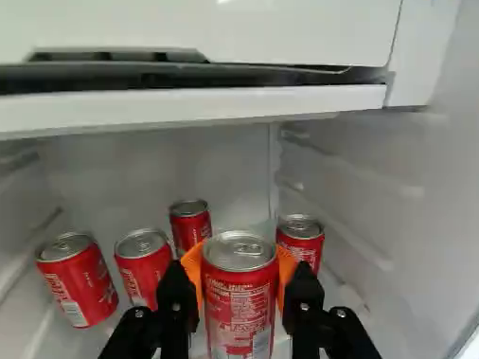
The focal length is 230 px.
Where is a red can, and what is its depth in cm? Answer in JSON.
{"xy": [70, 262], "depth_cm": 22.6}
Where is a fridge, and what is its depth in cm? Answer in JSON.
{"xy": [363, 103], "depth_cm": 16.3}
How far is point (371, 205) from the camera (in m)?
0.251
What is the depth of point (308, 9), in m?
0.122
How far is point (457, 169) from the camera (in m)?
0.169
